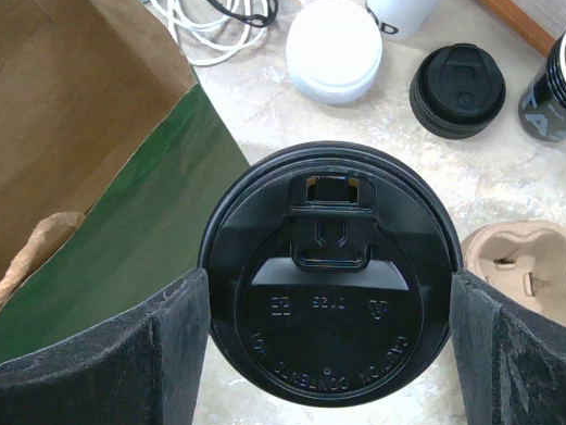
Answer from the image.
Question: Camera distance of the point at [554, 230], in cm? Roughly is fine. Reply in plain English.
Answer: Its depth is about 37 cm.

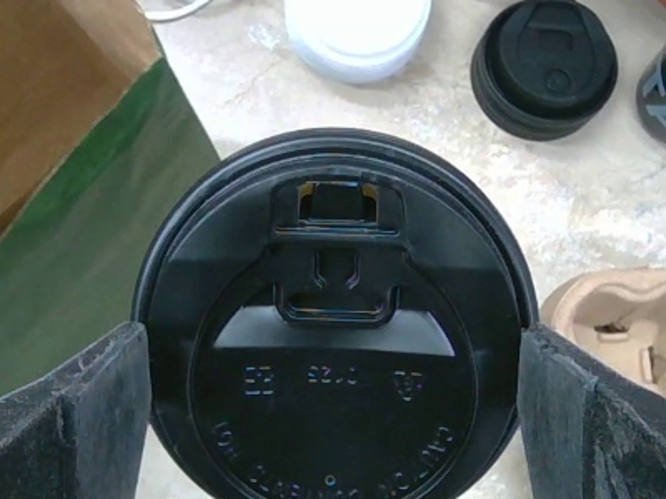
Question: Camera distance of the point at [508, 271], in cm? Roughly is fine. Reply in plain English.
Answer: Its depth is about 14 cm.

